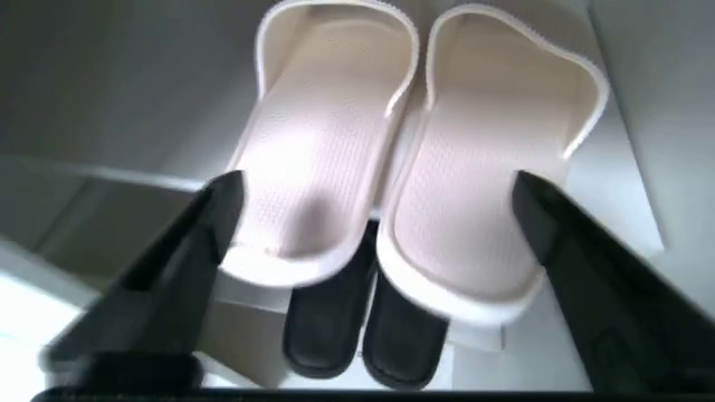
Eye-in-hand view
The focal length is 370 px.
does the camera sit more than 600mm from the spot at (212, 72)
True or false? False
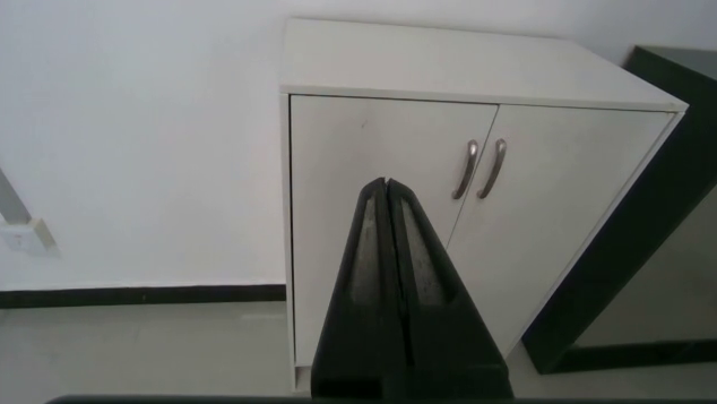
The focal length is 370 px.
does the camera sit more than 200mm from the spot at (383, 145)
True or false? True
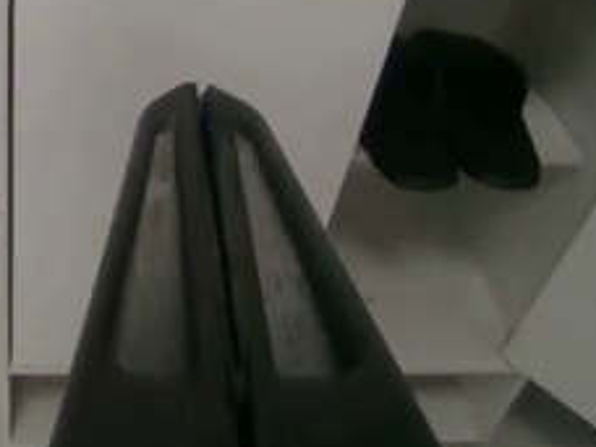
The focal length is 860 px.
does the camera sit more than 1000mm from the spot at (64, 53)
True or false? False
